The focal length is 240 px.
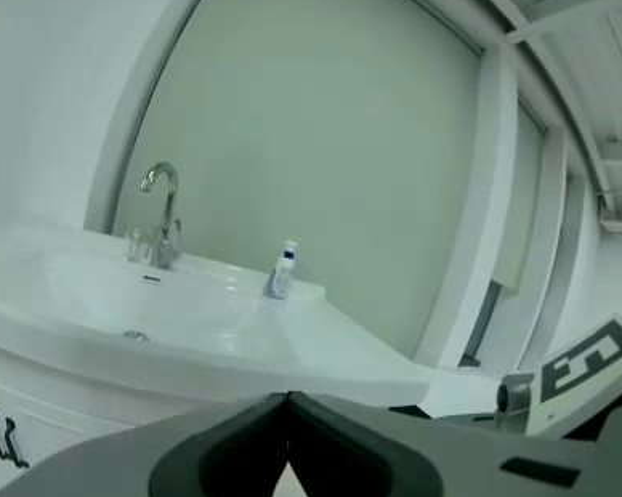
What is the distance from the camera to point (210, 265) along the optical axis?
25.45 inches

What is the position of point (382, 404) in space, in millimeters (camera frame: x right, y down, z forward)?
(106, 216, 295)

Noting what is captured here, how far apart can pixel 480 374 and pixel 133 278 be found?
86.41 inches

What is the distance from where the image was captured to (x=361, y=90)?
945 mm

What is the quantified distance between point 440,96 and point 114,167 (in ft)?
4.779

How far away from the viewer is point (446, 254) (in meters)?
1.191

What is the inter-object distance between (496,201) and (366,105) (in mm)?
806

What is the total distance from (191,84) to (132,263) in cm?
65.3

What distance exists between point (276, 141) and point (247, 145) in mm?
104

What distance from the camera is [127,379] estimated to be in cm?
17.8

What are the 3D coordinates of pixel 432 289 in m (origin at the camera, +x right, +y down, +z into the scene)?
(0.626, 0.197, 1.182)

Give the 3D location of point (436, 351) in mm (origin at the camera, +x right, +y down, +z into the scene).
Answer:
(653, 507, 1105)

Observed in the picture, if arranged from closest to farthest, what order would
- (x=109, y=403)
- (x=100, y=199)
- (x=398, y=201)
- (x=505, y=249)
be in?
1. (x=109, y=403)
2. (x=100, y=199)
3. (x=398, y=201)
4. (x=505, y=249)

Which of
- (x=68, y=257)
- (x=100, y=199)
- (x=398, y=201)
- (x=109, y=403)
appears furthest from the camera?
(x=398, y=201)

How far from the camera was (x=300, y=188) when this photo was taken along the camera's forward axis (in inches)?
34.88

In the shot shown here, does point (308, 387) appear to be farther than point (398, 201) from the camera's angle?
No

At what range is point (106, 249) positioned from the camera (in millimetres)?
508

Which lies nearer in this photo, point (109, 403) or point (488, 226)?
point (109, 403)

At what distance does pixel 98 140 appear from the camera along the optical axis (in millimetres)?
507

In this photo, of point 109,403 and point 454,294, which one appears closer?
point 109,403

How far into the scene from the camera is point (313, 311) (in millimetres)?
619

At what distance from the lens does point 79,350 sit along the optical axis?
0.519 ft

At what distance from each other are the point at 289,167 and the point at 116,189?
59.9cm
